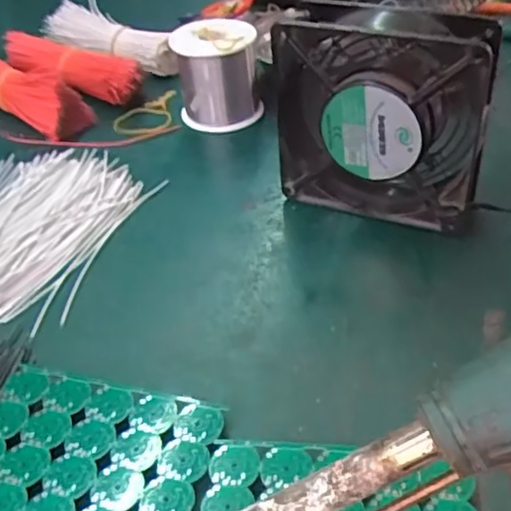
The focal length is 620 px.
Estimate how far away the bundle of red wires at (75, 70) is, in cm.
54.4
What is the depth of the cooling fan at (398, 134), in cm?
37.0
